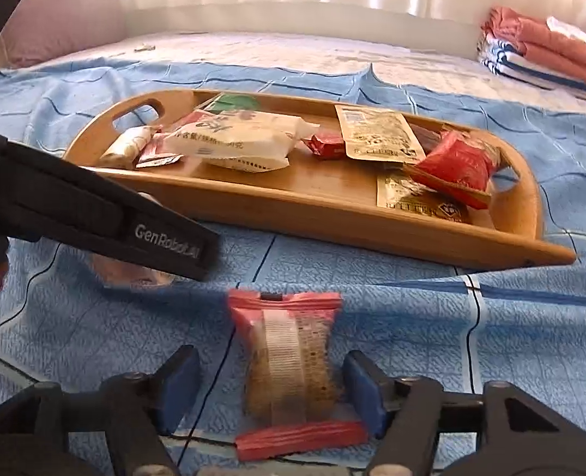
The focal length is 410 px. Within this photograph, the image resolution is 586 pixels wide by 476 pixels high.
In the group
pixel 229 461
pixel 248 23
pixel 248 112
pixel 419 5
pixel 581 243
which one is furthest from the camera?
pixel 248 23

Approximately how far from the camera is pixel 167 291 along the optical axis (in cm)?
17.7

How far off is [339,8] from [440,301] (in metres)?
1.555

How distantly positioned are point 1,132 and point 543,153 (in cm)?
67.6

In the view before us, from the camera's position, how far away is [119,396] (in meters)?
0.078

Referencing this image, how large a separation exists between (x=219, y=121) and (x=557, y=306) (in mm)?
270

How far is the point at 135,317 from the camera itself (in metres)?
0.170

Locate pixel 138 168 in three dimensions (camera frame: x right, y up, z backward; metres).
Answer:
(-0.116, 0.054, -0.290)

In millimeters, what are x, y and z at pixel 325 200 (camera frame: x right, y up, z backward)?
(18, 21, -225)

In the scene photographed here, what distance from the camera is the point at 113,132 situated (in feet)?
1.046

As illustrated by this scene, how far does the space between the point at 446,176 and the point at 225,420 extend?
0.674 ft

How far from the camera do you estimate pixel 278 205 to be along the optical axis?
229 mm

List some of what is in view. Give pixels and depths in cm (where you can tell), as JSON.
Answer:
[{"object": "blue checked bedsheet", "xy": [579, 350], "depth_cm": 16.6}, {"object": "mauve pillow", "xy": [72, 17], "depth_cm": 122.8}, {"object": "tray", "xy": [333, 235], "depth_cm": 23.1}, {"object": "red-ended clear snack packet", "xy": [287, 366]}]

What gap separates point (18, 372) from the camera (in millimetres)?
133

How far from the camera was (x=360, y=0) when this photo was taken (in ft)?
4.494

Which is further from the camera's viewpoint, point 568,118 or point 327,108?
point 568,118

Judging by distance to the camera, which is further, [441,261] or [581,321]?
[441,261]

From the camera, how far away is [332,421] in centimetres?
11.9
